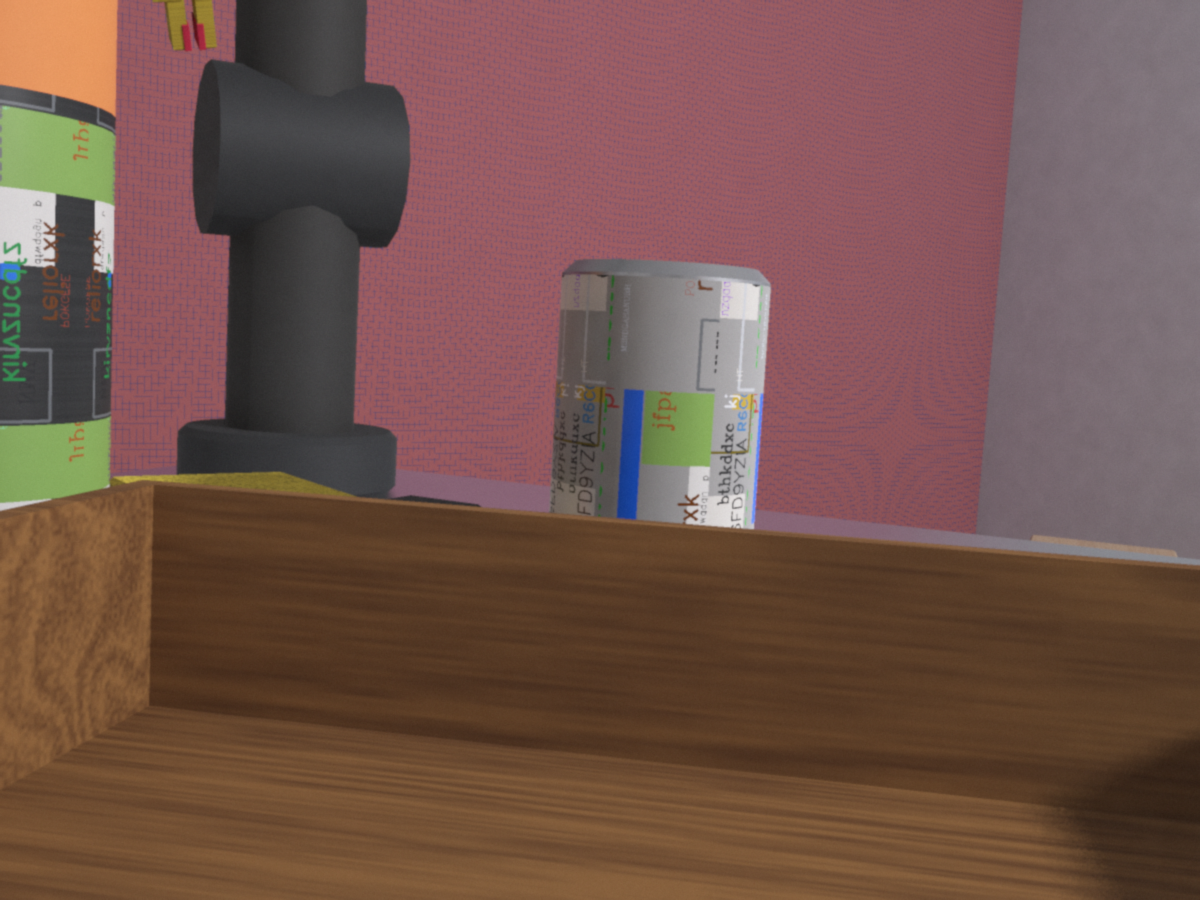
dist the can at (x=659, y=391) to the surface at (x=555, y=624)?
Answer:
roughly 4 inches
dist the surface at (x=1199, y=44) to the surface at (x=156, y=626)?
Answer:
roughly 153 inches
dist the surface at (x=311, y=813) to the surface at (x=556, y=593)?
Answer:
roughly 3 inches
dist the surface at (x=418, y=592) to the surface at (x=1029, y=144)?
Answer:
roughly 162 inches
Work out how far the can at (x=659, y=391) is from the camera's viewpoint.
Answer:
roughly 14 inches
